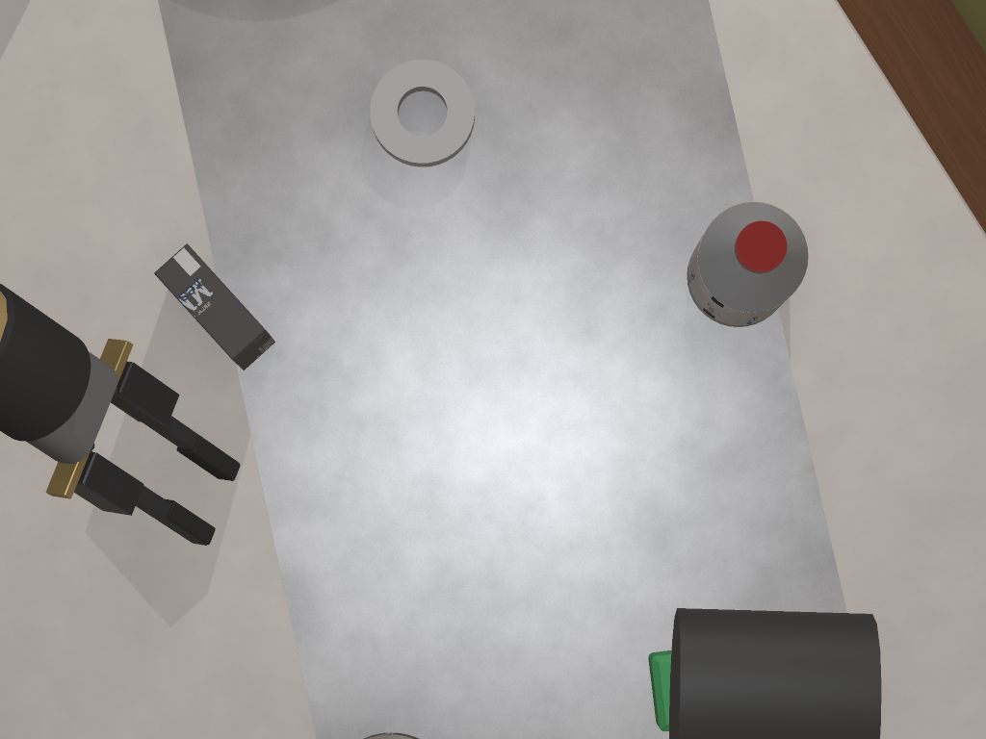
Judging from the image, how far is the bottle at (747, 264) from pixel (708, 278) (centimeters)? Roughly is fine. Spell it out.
Six centimetres.
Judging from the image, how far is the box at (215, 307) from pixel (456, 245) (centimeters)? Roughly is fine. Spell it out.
Eighteen centimetres.
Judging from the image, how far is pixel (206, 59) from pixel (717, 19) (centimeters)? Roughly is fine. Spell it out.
Thirty-three centimetres.
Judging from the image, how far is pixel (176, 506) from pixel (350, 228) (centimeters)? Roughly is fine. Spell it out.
Thirty-two centimetres.
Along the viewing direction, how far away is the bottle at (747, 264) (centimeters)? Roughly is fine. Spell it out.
One hundred ninety-two centimetres.
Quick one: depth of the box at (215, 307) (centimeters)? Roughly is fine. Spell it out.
Two hundred centimetres.
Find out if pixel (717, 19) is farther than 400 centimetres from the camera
No.
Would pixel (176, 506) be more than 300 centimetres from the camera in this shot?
No.
